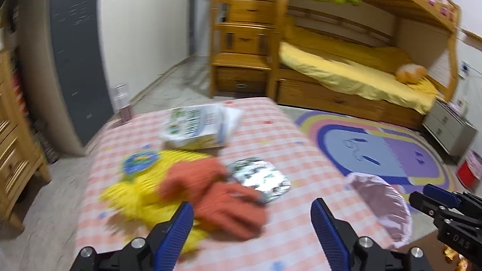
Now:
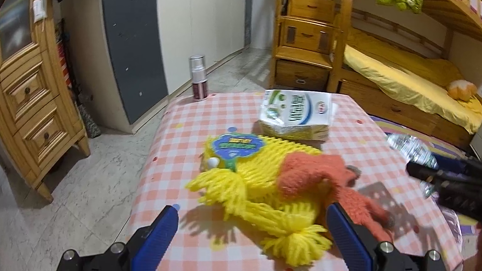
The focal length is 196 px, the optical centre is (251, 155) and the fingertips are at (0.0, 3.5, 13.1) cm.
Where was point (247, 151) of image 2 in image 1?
[145, 165]
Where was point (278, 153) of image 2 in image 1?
[167, 164]
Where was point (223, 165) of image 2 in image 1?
[125, 179]
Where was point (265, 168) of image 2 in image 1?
[155, 178]
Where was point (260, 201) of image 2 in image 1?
[153, 205]
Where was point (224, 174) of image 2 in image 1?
[122, 186]
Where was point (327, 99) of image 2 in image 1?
[218, 109]
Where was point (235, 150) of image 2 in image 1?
[136, 166]
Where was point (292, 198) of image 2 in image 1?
[168, 201]
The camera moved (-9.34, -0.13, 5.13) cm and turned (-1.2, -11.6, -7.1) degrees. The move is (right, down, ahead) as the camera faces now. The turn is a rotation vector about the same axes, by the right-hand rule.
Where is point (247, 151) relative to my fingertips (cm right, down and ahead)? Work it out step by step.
In image 1: (145, 165)
Lens distortion: too large to triangulate
Depth by eye ≈ 21.8 cm
Right of the camera = (x - centre x) × depth / focal length = (247 - 251) × 21.8 / 196 = -0.4 cm
Down from the camera = (y - centre y) × depth / focal length = (151 - 155) × 21.8 / 196 = -0.4 cm
Offset = (right, down, depth) - fingertips = (-0.4, -0.4, 21.8) - (0.0, 3.5, 13.1) = (-0.4, -3.9, 8.7) cm
Between the fingers? no
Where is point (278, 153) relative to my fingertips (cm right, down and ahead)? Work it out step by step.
In image 1: (167, 164)
Lens distortion: too large to triangulate
Depth by eye ≈ 22.9 cm
Right of the camera = (x - centre x) × depth / focal length = (278 - 251) × 22.9 / 196 = 3.2 cm
Down from the camera = (y - centre y) × depth / focal length = (153 - 155) × 22.9 / 196 = -0.2 cm
Offset = (right, down, depth) - fingertips = (3.2, -0.2, 22.9) - (0.0, 3.5, 13.1) = (3.2, -3.7, 9.8) cm
Between the fingers? no
